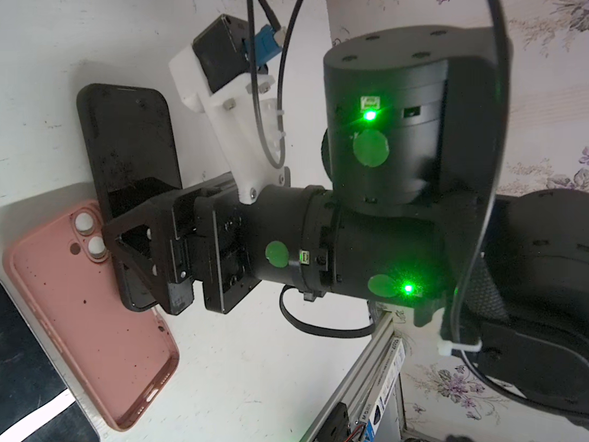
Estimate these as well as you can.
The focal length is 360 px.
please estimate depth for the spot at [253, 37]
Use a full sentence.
The spot at [253, 37] is at a depth of 203 mm.
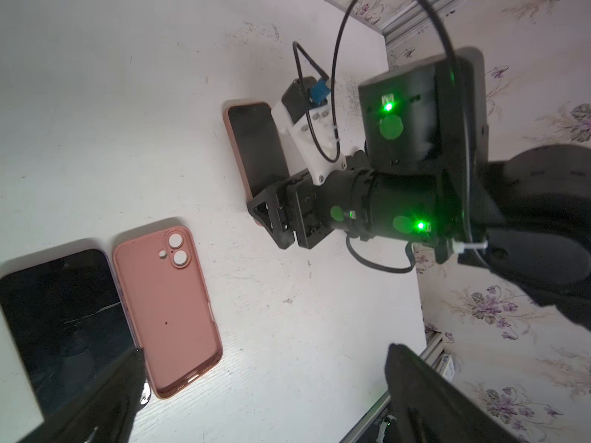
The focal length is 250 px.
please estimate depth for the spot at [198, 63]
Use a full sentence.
The spot at [198, 63] is at a depth of 285 mm.
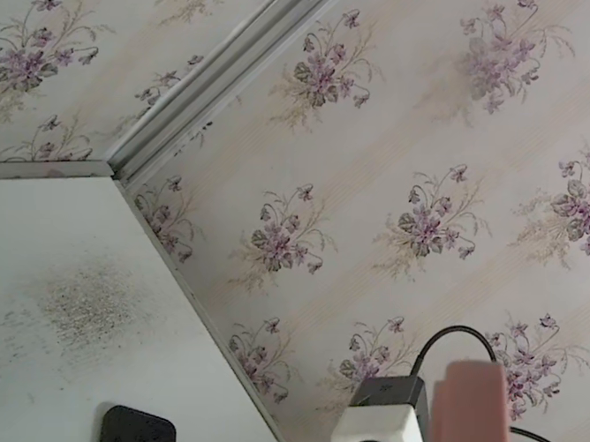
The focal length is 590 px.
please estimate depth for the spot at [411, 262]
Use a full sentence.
The spot at [411, 262] is at a depth of 802 mm.
